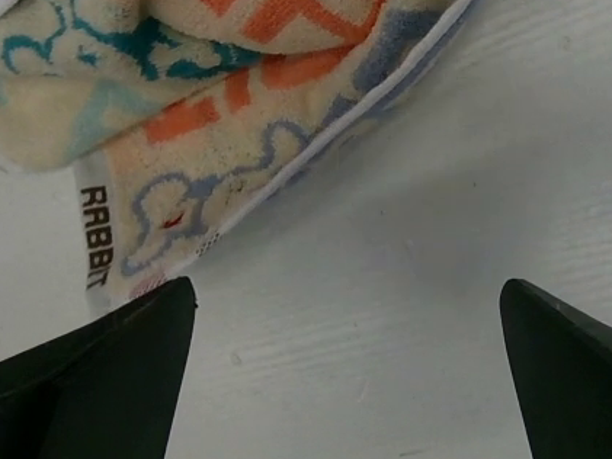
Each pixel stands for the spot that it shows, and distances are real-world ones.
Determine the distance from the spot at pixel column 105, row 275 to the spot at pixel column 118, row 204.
Around 0.029 metres.
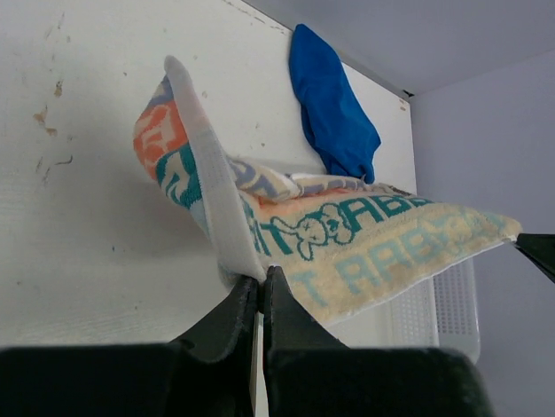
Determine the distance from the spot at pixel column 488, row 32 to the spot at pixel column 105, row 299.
Around 0.783 metres.
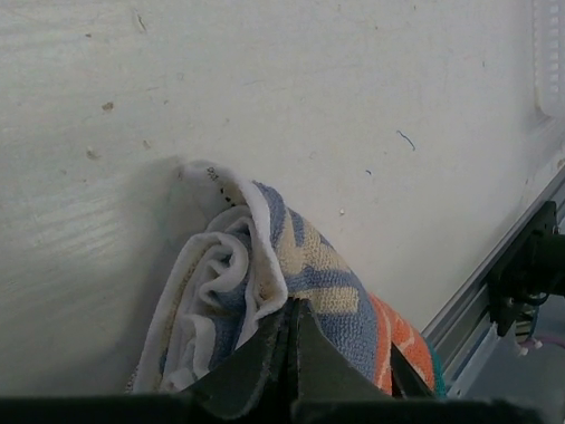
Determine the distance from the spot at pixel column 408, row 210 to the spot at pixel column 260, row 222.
Around 0.161 metres.
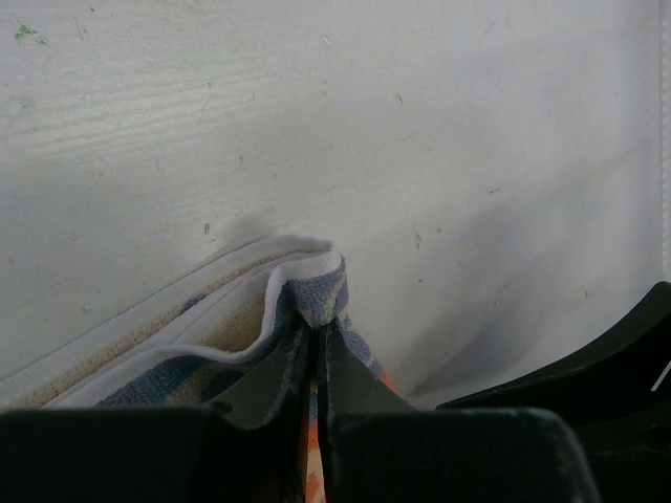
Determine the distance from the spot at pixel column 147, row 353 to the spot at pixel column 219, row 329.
Around 0.024 metres.
